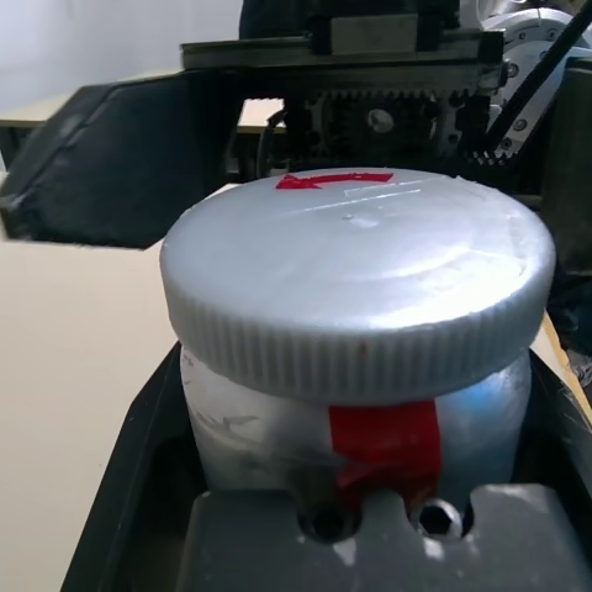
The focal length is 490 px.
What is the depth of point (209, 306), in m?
0.064
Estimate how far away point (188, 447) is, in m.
0.082
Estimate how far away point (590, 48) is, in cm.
19.5
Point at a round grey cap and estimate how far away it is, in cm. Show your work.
Location: (336, 286)
Edge pixels: (165, 286), (549, 286)
Span in the image = 549 − 165 = 384 px
Real span ≈ 5.4 cm
Depth = focal length × real span / span in the image = 490 × 5.4 / 384 = 6.9 cm
